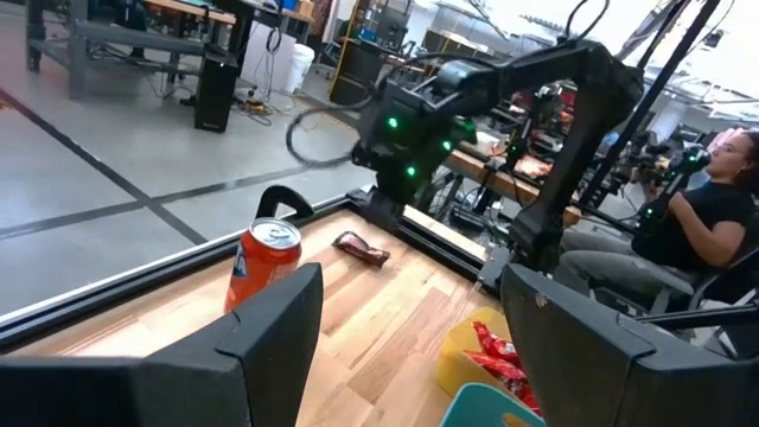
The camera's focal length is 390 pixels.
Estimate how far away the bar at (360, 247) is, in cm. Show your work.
Real size: about 9.2 cm
Edge pixels: (338, 236), (386, 260)
Apparent size = sqrt((386 - 338)^2 + (260 - 236)^2) = 54 px
Depth = focal length * real size / apparent size = 390 * 9.2 / 54 = 66.4 cm
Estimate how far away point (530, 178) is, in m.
1.751
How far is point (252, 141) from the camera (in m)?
3.418
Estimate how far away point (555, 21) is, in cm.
437.5
